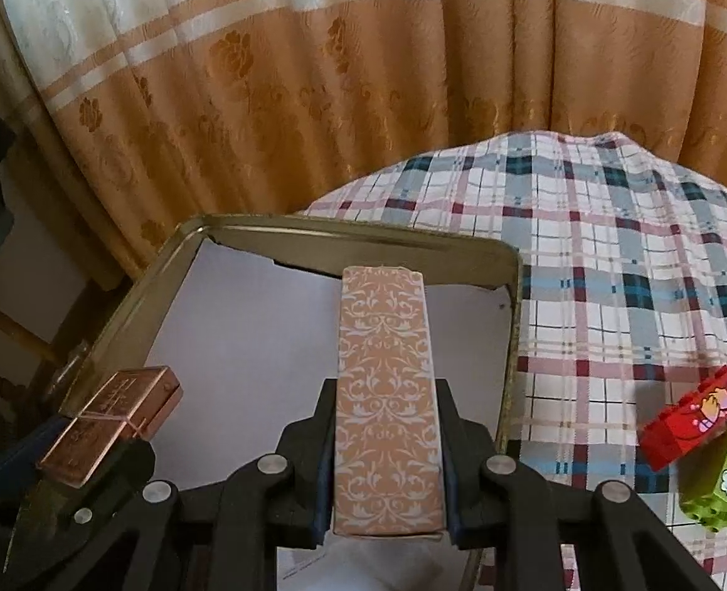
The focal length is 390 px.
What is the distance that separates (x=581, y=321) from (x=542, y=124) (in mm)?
346

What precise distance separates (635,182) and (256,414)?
308 millimetres

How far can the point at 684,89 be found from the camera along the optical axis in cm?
27.6

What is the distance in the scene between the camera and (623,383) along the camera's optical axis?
163 millimetres

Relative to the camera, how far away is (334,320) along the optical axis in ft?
0.680

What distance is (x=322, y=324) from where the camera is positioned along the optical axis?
20.6 cm

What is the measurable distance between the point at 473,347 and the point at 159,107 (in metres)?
0.653

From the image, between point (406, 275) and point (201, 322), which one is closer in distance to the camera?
point (406, 275)

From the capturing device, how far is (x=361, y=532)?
0.244 ft

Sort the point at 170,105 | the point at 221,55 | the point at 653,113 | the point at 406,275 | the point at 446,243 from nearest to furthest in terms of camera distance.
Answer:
the point at 406,275 < the point at 446,243 < the point at 653,113 < the point at 221,55 < the point at 170,105

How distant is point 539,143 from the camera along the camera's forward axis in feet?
0.907

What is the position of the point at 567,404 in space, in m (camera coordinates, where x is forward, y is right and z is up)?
(0.166, 0.100, -0.054)

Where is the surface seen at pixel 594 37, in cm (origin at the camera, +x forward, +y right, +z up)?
(29.9, 25.3, 28.9)

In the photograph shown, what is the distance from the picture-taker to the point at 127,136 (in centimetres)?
65.8

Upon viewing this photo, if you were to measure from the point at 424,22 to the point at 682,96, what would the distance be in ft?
1.052

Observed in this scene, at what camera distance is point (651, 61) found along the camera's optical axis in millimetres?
284

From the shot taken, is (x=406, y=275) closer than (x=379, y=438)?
No
